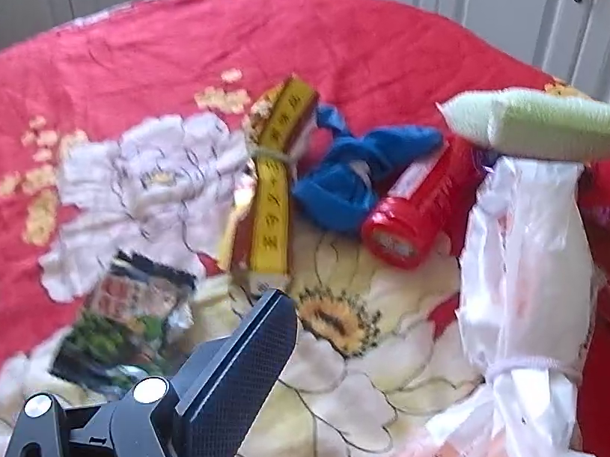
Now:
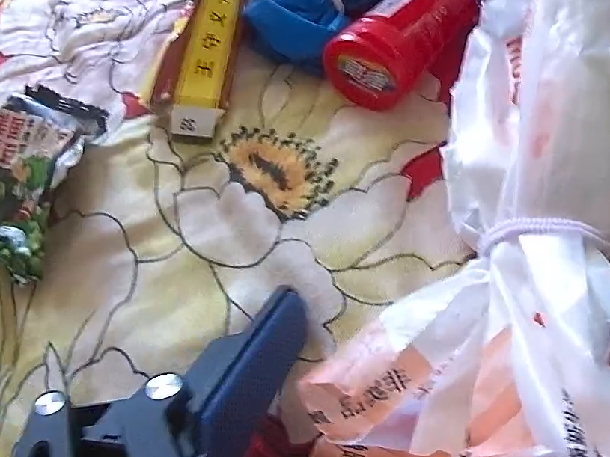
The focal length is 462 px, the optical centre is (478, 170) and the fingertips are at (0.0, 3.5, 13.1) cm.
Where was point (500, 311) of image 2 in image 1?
[499, 417]
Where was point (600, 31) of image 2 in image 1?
[559, 225]
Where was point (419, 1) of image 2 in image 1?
[430, 178]
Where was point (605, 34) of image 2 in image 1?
[562, 228]
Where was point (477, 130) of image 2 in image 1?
[480, 295]
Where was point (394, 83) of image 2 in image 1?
[416, 251]
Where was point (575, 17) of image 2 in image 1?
[541, 217]
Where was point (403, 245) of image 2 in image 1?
[434, 372]
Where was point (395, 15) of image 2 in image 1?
[413, 195]
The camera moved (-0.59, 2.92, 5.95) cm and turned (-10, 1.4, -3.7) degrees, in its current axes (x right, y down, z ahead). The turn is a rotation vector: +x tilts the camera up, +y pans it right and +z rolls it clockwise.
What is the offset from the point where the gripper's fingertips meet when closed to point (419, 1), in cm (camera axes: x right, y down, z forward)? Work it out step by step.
Same point in image 1: (430, 178)
Lens distortion: too large to triangulate
Depth by eye: about 18.1 cm
Right of the camera: about -2.4 cm
Down from the camera: about -7.0 cm
Offset = (right, down, depth) - fingertips = (-2.4, -7.0, 18.1) - (0.0, 3.5, 13.1) = (-2.4, -10.5, 5.0) cm
Between the fingers? no
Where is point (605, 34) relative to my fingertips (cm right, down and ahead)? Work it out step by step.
Same point in image 1: (562, 228)
Lens distortion: too large to triangulate
Depth by eye: about 11.4 cm
Right of the camera: about 3.3 cm
Down from the camera: about -3.6 cm
Offset = (right, down, depth) - fingertips = (3.3, -3.6, 11.4) - (0.0, 3.5, 13.1) = (3.3, -7.1, -1.7) cm
Between the fingers? no
